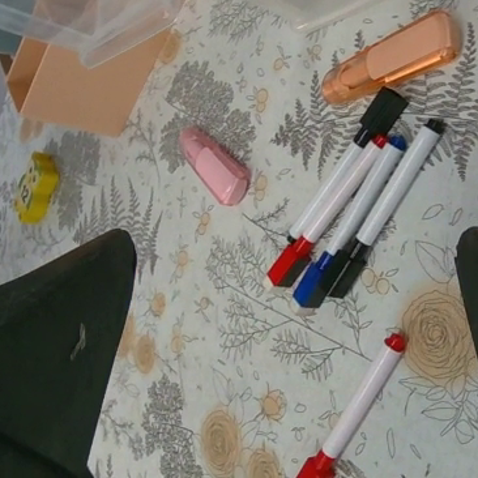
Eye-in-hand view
**Question:** Suppose a bug flipped the camera feed horizontally. Would the orange highlighter at pixel (421, 47) then show up to the right or left of the marker at pixel (348, 263)?
**Answer:** left

**Question:** After turning the image 90 degrees counterclockwise, is the pink highlighter at pixel (225, 176) above or below the marker at pixel (348, 263)?
**Answer:** below

**Question:** Putting the orange highlighter at pixel (421, 47) and the pink highlighter at pixel (225, 176) in a lunchbox without changing their sideways order in the image, on which side does the orange highlighter at pixel (421, 47) end up: right or left?
**Answer:** right

